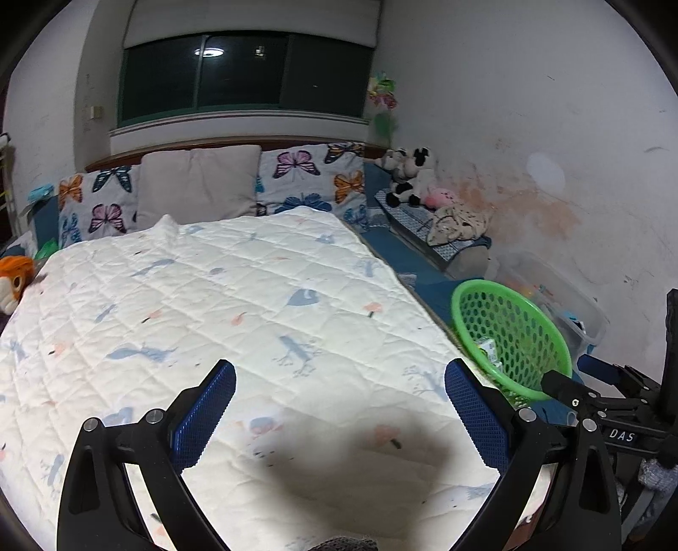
**Give the 3D distance separating the surface at (132,299) and the surface at (425,399).**
approx. 40.8 centimeters

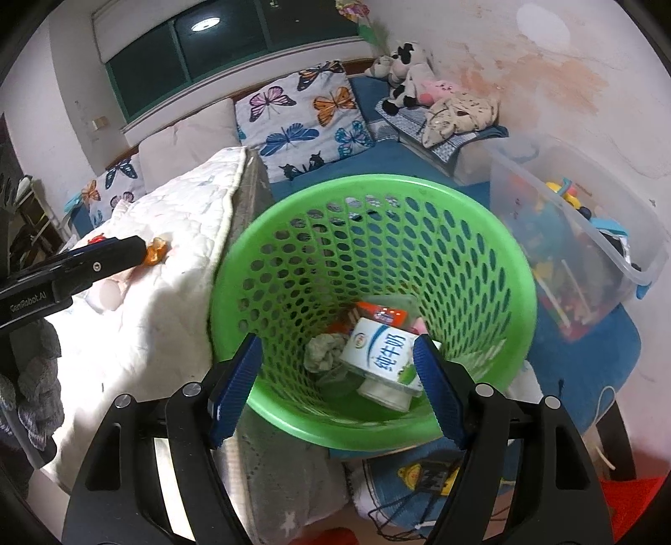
**Give the 3D distance separating the surface at (191,136) and the surface at (501,128).**
approx. 127.8 centimeters

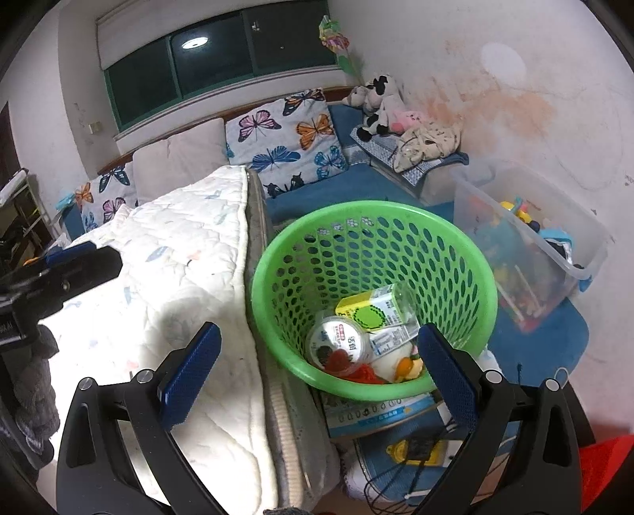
**Give the 3D distance separating the surface at (449,432) and the surface at (291,126).**
approx. 127.6 centimeters

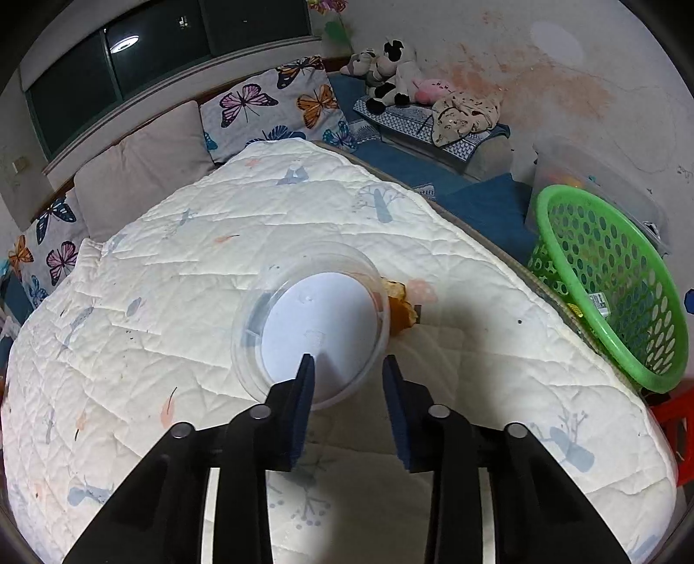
**Give the 3D distance separating the surface at (353,205) and the surface at (416,368).**
approx. 15.9 centimeters

